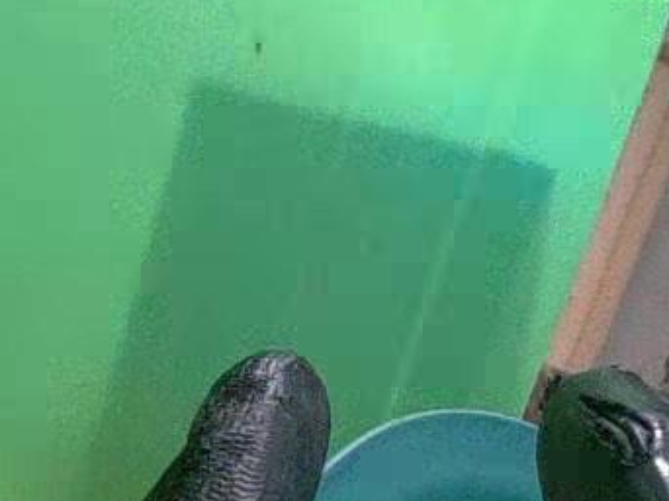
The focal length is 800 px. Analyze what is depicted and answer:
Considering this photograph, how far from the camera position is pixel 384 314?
51.6 cm

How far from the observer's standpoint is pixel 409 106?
0.508 metres

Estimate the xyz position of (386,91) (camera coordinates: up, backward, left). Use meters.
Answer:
(0.098, -0.506, -0.033)

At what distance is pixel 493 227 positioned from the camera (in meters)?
0.523

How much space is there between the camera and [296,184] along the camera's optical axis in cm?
50.1

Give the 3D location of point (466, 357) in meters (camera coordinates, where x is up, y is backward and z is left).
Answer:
(-0.072, -0.528, -0.089)

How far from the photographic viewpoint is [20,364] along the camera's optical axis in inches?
18.88

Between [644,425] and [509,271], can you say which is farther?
[509,271]

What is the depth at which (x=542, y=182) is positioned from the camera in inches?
20.71

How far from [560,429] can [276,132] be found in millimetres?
424

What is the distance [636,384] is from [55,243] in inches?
17.39

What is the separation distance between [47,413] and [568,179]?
36.4cm

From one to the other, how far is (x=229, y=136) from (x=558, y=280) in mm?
236

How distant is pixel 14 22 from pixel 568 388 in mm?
458

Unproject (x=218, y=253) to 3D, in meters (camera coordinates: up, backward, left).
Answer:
(-0.003, -0.496, 0.071)

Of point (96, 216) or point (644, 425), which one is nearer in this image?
point (644, 425)

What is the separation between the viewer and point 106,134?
481 millimetres

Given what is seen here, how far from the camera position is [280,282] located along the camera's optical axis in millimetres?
503

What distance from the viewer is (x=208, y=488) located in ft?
0.218

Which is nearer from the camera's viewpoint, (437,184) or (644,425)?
(644,425)

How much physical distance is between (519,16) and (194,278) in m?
0.262
